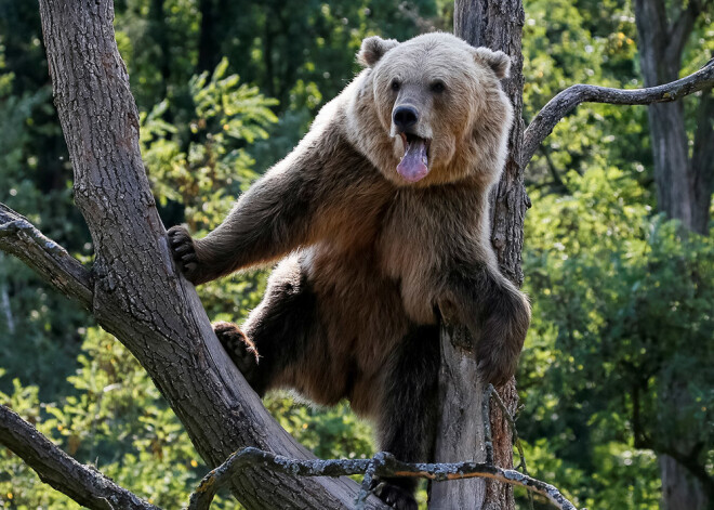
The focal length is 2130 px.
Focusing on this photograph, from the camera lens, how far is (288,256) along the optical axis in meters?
10.3

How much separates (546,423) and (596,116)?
11.7 metres

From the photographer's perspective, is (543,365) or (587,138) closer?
(543,365)

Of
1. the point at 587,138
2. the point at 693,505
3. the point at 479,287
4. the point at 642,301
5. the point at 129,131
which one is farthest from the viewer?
the point at 587,138

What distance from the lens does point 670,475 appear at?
1063 inches

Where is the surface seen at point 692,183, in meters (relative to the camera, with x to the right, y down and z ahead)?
(4.89, -1.04, 30.98)

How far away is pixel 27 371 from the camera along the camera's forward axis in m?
37.0

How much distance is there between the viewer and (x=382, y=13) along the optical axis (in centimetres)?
4928

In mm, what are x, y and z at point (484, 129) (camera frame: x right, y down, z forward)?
(608, -600, 10187)

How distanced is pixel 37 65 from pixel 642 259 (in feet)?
96.6

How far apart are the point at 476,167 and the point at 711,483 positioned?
15.4m

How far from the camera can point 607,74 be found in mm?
39062

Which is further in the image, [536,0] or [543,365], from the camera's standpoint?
[536,0]

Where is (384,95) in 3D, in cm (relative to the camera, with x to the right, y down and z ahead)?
(13, -73, 982)

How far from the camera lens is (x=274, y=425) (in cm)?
853

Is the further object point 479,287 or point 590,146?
point 590,146

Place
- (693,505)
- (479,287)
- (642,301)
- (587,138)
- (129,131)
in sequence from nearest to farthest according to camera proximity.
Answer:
(129,131)
(479,287)
(642,301)
(693,505)
(587,138)

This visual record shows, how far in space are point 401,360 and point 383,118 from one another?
4.04 ft

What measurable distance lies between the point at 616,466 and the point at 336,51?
77.4ft

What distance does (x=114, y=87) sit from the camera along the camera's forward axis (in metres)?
8.15

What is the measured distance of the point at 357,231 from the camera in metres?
10.3

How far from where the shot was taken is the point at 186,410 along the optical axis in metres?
8.12

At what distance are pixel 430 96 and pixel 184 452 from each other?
36.9 ft
